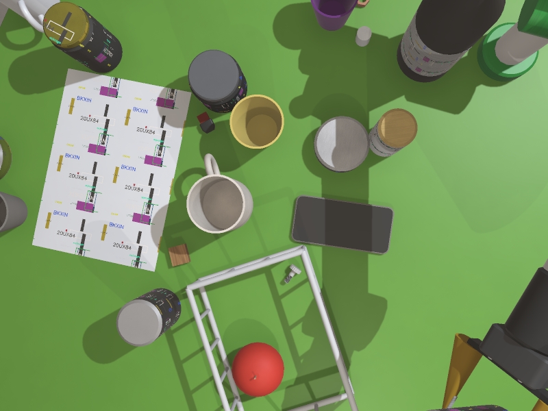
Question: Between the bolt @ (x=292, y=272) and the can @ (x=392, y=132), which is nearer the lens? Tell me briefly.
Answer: Going with the can.

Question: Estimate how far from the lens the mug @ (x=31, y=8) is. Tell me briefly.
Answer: The camera is 33.4 inches from the mug @ (x=31, y=8).

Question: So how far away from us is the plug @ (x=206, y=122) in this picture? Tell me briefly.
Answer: Around 34.5 inches.

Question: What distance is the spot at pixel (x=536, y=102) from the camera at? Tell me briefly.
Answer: Around 33.6 inches.

